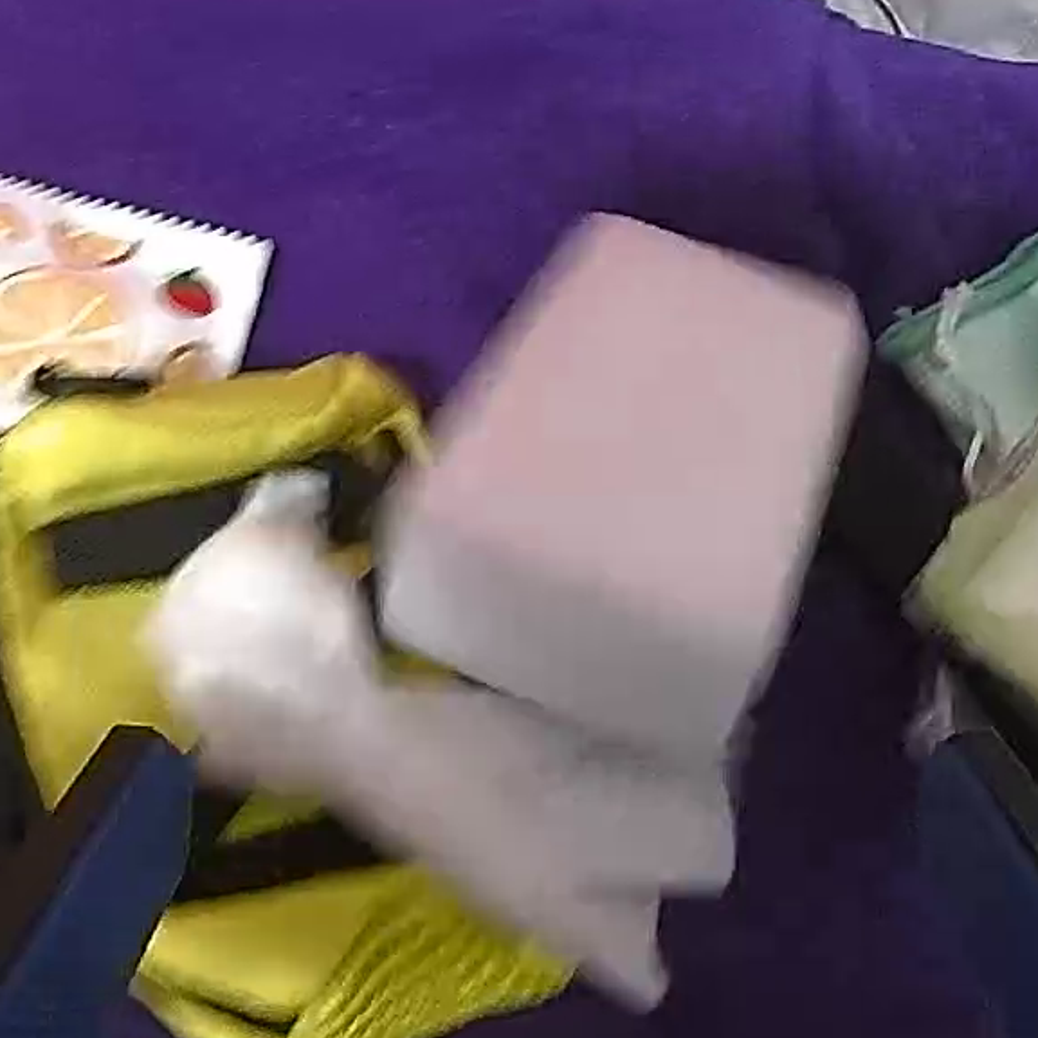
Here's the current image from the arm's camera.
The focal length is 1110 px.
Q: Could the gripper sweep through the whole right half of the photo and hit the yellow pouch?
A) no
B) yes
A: A
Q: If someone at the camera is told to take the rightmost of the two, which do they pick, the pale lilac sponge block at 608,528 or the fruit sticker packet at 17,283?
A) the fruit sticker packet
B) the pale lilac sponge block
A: B
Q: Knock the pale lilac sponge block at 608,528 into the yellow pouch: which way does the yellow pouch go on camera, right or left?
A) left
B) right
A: A
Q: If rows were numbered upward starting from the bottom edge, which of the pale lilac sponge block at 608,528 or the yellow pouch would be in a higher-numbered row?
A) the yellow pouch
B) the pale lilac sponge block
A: B
